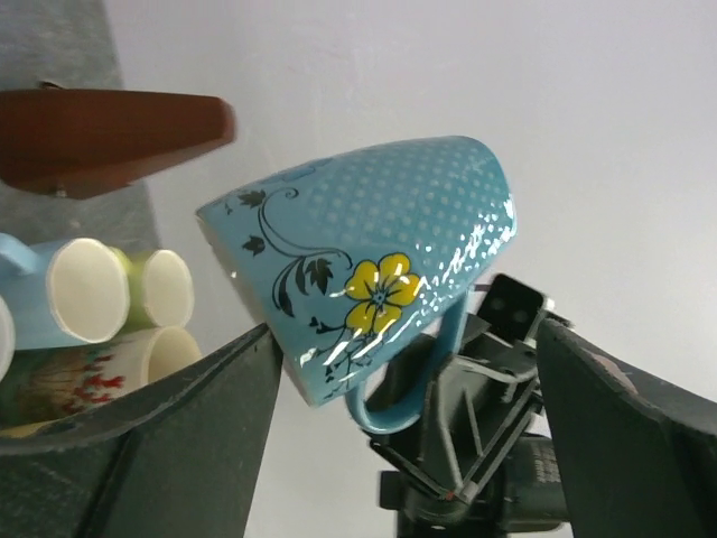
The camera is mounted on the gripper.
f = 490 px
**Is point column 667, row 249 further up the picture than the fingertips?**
Yes.

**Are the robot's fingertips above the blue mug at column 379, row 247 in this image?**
No.

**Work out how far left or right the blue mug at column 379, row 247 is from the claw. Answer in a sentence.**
That's 8mm to the left.

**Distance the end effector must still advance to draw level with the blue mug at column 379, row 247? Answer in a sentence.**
I'd say 16mm.

